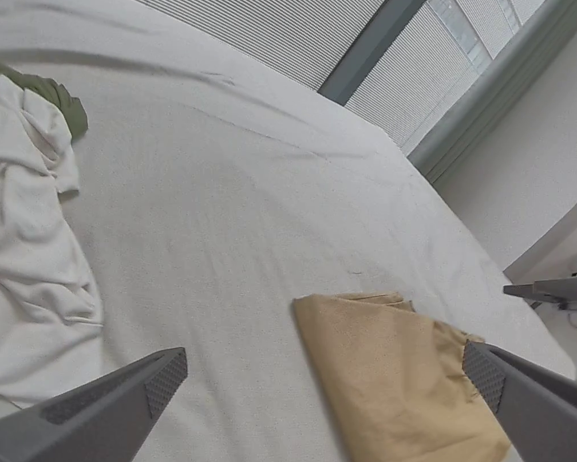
Q1. Estimate the distance between the camera and the spot at (137, 319).
A1. 212 mm

Q2. Who's farther from the camera here, the spot at (569, 127) or the spot at (306, 228)?
A2. the spot at (569, 127)

Q3. How much distance separates the camera from the spot at (548, 36)?
A3. 1160 mm

